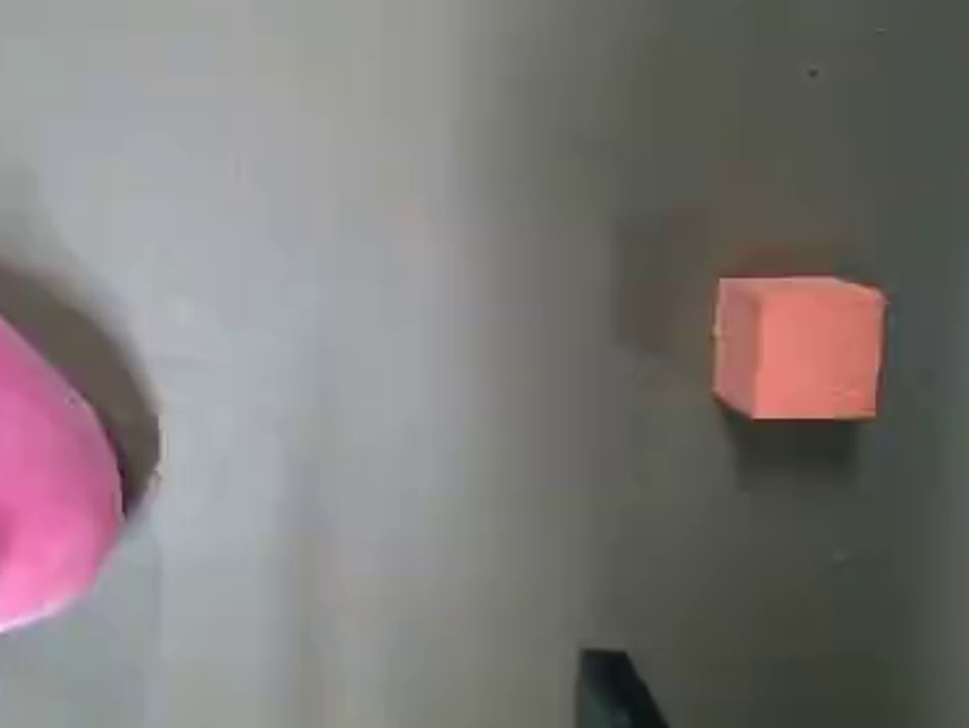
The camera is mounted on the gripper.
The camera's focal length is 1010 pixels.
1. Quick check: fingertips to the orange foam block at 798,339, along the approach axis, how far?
Roughly 340 millimetres ahead of the tips.
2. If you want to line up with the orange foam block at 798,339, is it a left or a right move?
Easy: right.
